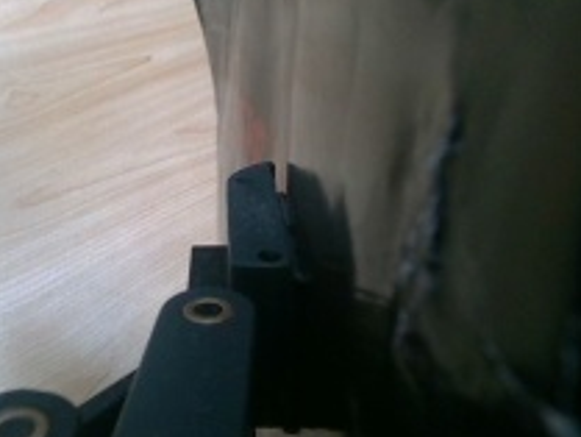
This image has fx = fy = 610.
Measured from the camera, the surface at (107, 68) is 14.3 in away.
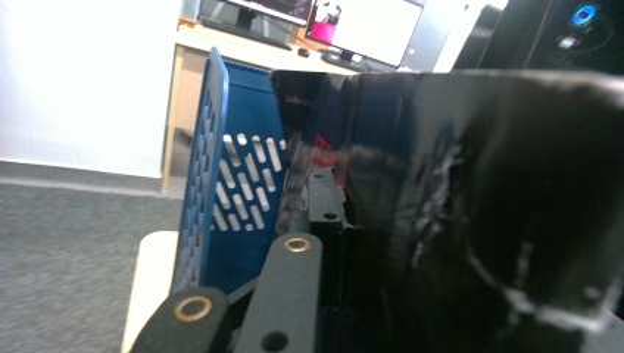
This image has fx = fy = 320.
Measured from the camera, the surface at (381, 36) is 72.4 in away.
